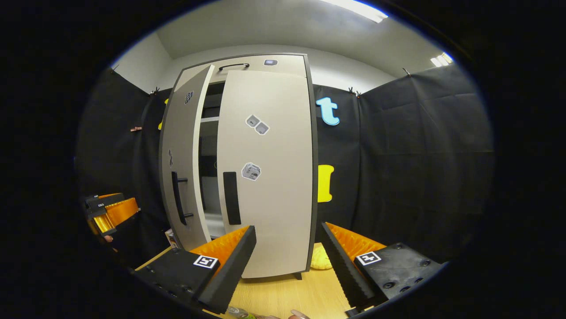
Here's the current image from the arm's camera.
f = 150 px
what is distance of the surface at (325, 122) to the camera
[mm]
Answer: 1010
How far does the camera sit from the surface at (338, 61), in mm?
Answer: 1253
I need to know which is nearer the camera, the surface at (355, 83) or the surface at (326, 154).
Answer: surface at (326, 154)
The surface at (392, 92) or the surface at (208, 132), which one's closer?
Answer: surface at (208, 132)
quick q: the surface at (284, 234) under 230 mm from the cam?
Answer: no
